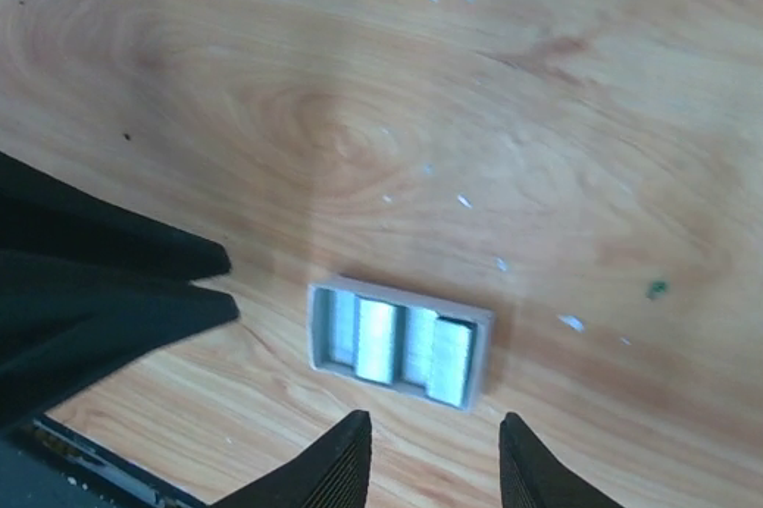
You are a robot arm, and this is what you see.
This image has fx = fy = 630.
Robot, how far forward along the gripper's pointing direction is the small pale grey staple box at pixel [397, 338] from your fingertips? Approximately 4.4 cm.
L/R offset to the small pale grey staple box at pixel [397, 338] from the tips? Left: 1.3 cm.
